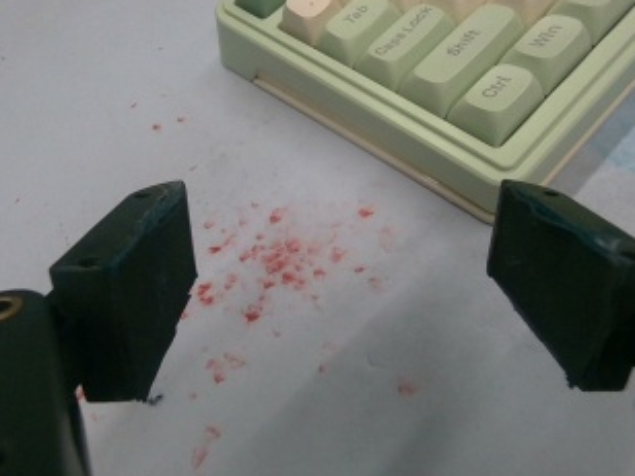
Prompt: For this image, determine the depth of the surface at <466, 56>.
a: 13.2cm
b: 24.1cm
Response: a

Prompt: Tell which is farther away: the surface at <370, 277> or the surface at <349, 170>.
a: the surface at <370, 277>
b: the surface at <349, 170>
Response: b

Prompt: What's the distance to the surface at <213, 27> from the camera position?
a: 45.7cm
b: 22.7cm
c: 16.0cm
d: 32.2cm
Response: b

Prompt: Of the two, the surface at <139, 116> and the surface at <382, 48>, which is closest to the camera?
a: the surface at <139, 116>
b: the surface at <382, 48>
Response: b

